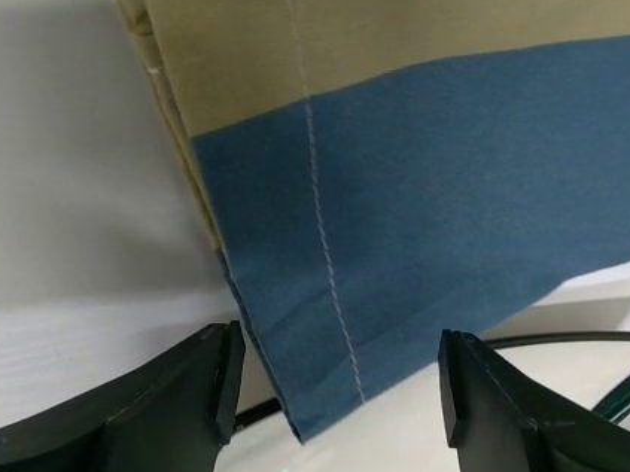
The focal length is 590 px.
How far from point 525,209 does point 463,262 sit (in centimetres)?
2.3

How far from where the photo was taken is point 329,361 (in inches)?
6.39

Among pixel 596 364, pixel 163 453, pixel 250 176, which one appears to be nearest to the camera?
pixel 163 453

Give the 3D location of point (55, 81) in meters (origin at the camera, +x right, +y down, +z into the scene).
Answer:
(-0.047, -0.028, 0.111)

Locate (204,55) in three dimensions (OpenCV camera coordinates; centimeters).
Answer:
(-1.9, -3.2, 10.7)

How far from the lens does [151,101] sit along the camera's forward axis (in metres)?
0.12

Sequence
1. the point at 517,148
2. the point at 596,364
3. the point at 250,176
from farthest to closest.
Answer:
the point at 596,364
the point at 517,148
the point at 250,176

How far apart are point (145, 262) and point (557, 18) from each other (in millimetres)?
107

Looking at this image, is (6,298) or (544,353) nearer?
(6,298)

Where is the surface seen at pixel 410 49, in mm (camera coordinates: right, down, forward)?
(19, -37, 116)

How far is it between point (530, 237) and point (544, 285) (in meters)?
0.03

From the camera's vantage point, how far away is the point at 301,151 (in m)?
0.13

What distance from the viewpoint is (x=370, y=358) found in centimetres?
16.9

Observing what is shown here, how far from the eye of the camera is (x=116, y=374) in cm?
16.2

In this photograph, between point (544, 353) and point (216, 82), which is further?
point (544, 353)

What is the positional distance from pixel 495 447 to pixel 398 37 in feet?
0.25

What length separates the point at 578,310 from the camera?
25.3 centimetres

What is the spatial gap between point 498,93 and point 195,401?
9.4 cm

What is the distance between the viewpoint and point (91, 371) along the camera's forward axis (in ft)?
0.52

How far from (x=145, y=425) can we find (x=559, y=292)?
0.630 feet

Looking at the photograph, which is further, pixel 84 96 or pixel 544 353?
pixel 544 353

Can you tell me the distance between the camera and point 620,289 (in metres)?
0.26

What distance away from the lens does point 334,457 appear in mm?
232
